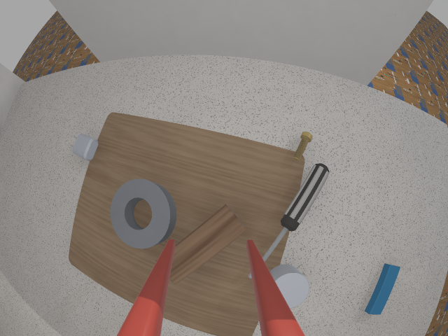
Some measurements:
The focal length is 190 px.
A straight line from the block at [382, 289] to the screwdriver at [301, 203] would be 15.8 cm long.
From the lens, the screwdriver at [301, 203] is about 16.3 cm away.
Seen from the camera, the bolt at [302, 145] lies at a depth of 18.4 cm.
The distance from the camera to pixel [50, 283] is 17.8 cm.
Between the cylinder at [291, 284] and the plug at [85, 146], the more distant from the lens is the plug.
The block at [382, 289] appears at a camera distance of 13.7 cm.
